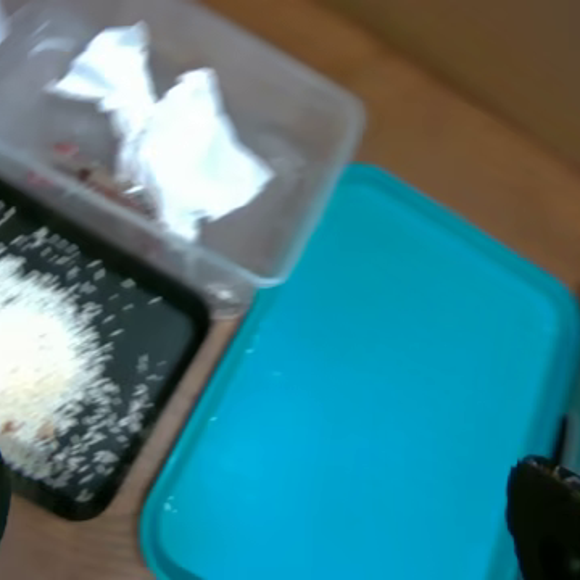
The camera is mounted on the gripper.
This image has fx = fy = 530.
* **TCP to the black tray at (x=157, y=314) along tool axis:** 318 millimetres
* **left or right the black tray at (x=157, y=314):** left
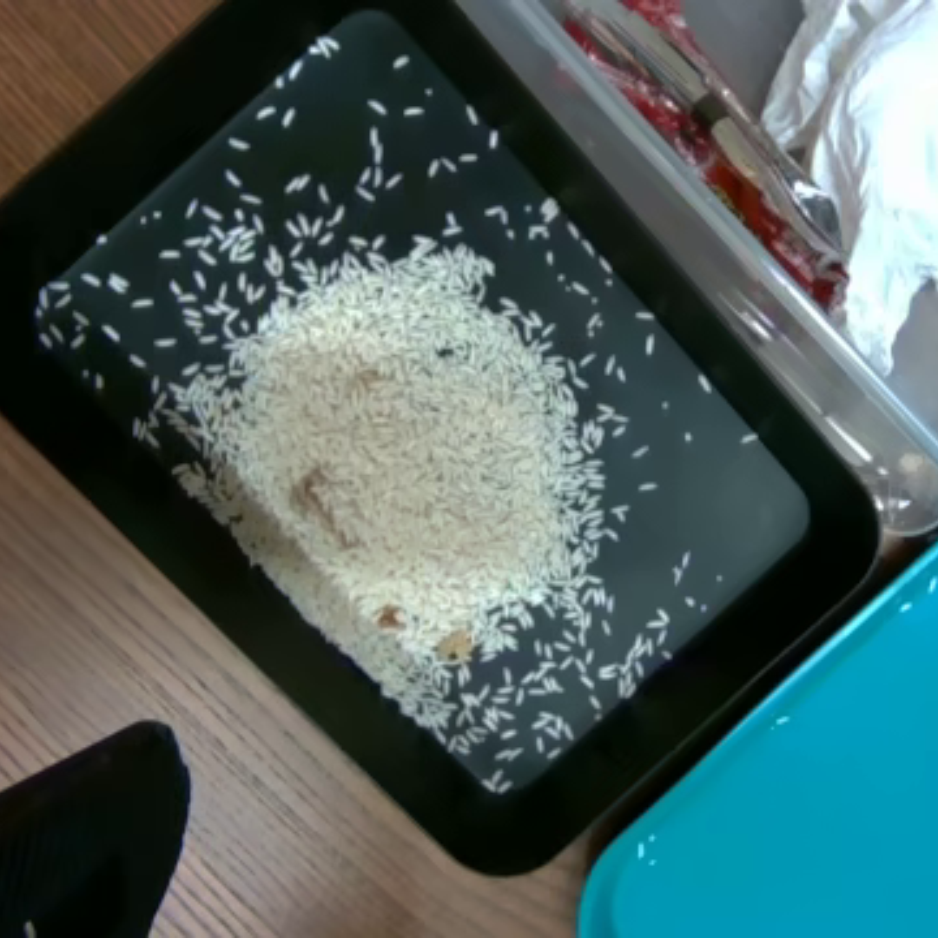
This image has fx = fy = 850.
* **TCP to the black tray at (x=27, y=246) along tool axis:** 205 millimetres
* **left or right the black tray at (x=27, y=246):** left
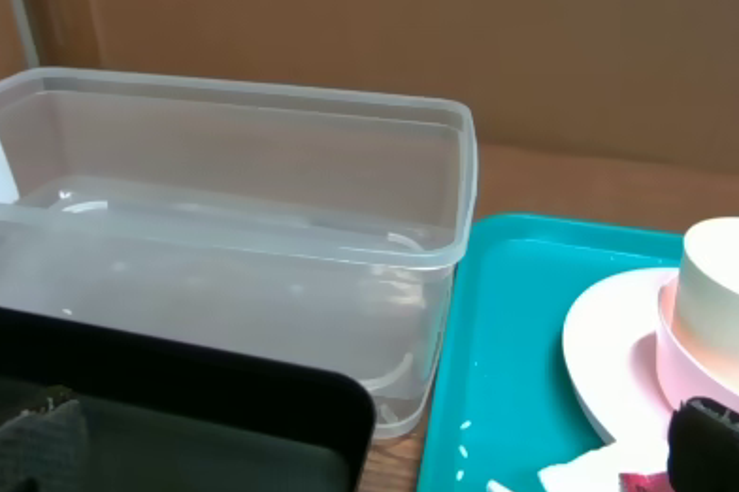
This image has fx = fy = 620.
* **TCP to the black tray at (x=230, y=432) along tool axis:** 146 millimetres
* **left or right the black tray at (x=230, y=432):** left
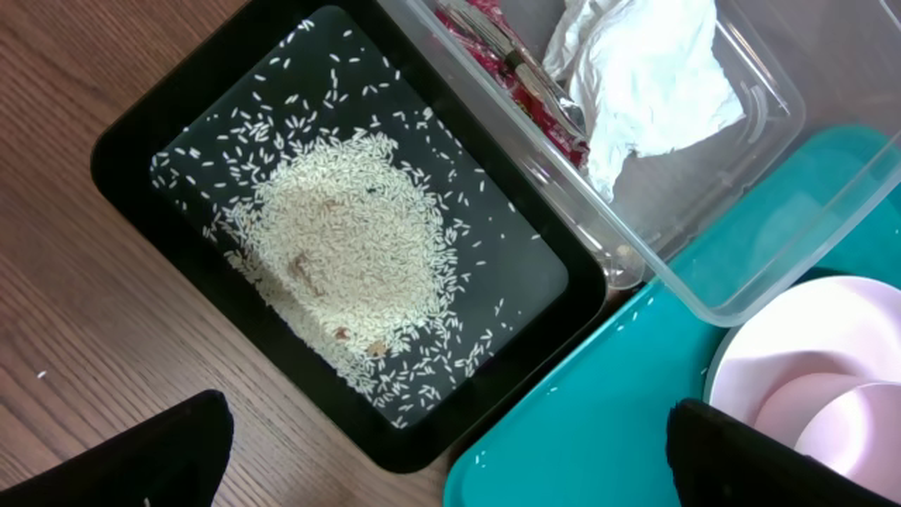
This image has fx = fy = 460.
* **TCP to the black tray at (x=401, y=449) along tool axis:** 150 millimetres
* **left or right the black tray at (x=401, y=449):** left
